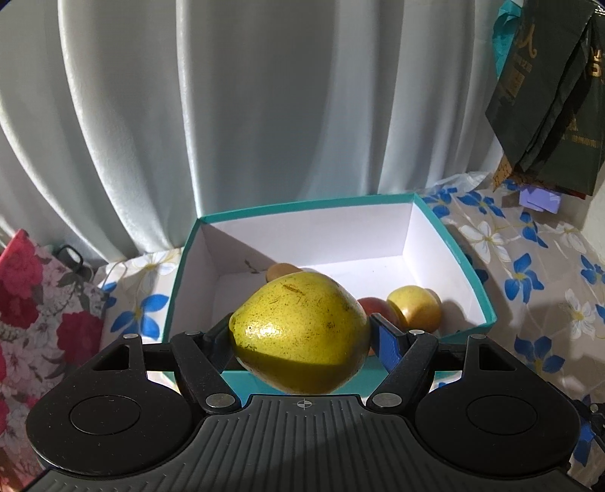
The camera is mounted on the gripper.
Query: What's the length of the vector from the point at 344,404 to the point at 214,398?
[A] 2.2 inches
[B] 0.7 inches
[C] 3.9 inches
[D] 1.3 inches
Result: [D] 1.3 inches
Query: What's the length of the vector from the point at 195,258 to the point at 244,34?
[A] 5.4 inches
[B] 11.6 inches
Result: [B] 11.6 inches
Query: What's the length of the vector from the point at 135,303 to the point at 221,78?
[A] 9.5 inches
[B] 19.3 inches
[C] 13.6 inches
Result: [C] 13.6 inches
